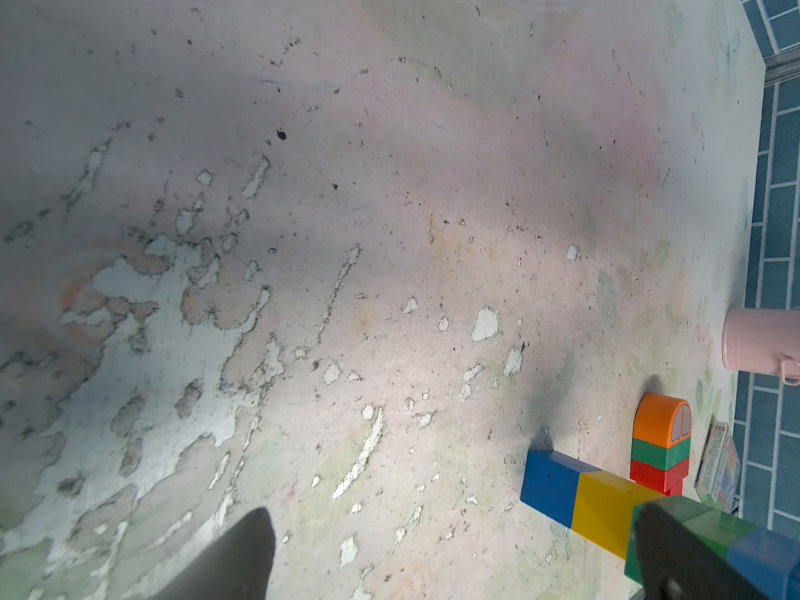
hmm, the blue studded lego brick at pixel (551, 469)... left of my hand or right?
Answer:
right
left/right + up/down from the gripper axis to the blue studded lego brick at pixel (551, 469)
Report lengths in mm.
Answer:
right 62 millimetres and down 109 millimetres
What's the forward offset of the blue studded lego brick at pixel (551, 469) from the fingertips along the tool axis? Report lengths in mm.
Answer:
104 millimetres
